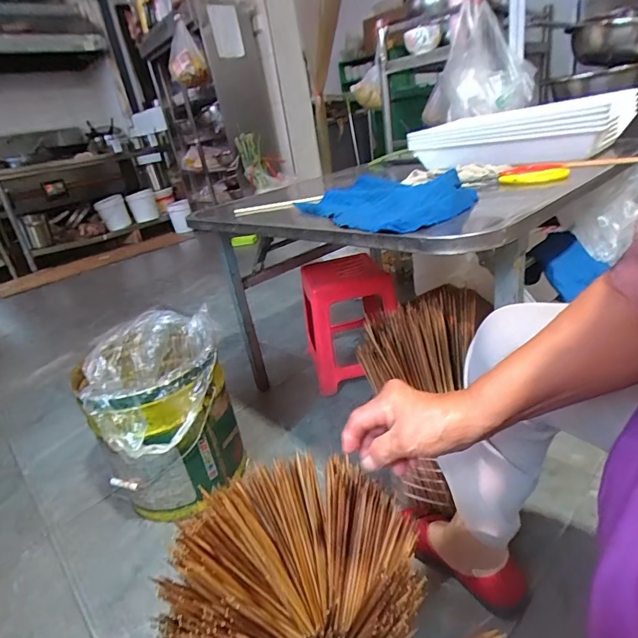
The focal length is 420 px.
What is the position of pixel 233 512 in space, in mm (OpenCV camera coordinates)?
(-97, 220, 478)

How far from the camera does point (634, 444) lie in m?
0.396

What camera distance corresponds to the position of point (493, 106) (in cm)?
120.5

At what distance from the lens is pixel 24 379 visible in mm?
1653

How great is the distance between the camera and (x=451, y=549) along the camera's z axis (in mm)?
632

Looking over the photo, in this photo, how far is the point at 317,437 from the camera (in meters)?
1.052

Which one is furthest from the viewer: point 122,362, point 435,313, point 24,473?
point 24,473

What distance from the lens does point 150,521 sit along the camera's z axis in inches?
34.61

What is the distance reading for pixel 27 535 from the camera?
2.937ft

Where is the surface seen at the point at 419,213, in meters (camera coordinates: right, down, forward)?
(0.136, -0.141, 0.564)

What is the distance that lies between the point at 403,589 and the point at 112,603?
0.631 m

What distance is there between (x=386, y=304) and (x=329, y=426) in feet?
1.207

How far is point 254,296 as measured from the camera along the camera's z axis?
1889 millimetres

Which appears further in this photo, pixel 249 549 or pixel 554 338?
pixel 249 549

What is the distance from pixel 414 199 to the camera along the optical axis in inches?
24.99

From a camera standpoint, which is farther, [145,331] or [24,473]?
[24,473]

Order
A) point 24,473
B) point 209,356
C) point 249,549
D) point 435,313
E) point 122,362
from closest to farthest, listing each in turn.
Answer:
1. point 249,549
2. point 435,313
3. point 209,356
4. point 122,362
5. point 24,473

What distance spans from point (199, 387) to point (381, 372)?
13.42 inches

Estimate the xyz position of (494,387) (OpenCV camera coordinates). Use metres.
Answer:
(0.143, 0.056, 0.342)

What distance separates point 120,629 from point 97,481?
394 mm

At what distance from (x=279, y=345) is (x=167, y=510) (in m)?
0.693

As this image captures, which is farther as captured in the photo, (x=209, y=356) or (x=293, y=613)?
(x=209, y=356)

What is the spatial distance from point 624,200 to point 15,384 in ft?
6.640
